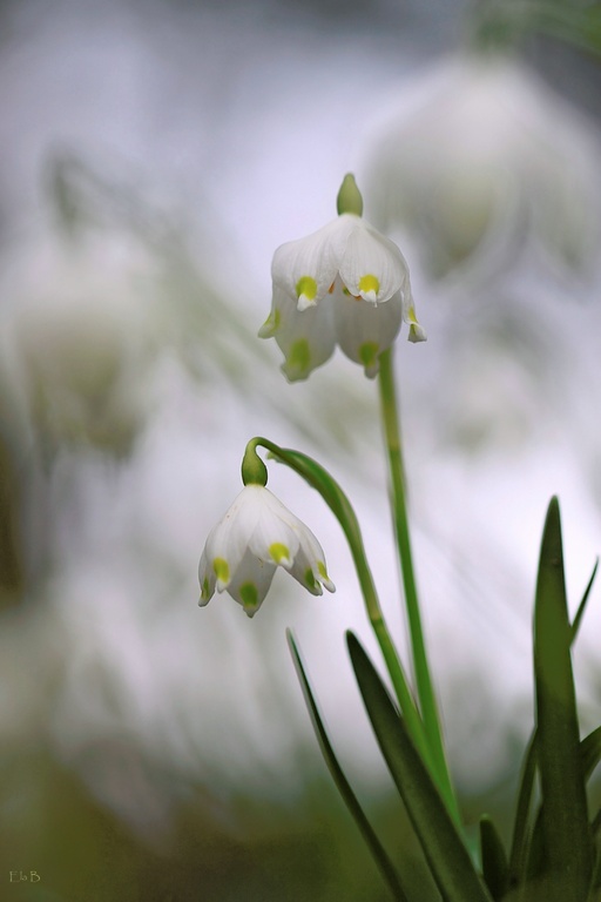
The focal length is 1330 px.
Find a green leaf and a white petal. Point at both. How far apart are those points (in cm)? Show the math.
Green leaf: at (559, 727), depth: about 18.4 cm
White petal: at (233, 536), depth: about 18.4 cm
Gap in the image plane: about 5.2 cm
Depth gap = 18.4 - 18.4 = 0.0 cm
Distance = sqrt(gap in the image plane^2 + depth gap^2) = sqrt(5.2^2 + 0.0^2) = 5.2 cm
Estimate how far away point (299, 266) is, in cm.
19.2
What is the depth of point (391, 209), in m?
0.245
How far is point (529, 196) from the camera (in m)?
0.249
